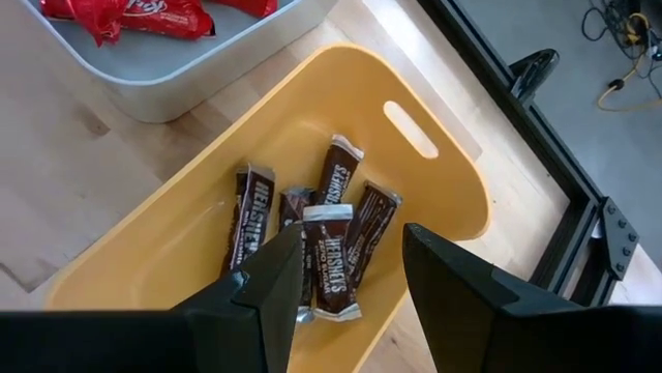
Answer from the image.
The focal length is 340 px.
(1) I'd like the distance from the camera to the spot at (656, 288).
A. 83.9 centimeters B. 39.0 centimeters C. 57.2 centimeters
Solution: B
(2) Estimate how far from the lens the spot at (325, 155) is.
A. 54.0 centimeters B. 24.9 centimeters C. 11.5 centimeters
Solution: B
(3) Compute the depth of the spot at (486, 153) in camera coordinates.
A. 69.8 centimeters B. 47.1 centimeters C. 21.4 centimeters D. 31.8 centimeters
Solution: D
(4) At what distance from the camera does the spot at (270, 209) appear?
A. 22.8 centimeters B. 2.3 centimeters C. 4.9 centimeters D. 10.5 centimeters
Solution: A
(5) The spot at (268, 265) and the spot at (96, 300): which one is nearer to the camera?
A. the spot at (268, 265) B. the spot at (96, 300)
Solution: A
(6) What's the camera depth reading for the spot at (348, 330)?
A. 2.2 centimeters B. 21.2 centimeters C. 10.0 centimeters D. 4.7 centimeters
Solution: B
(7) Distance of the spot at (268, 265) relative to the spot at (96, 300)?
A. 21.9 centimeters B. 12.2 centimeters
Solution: B
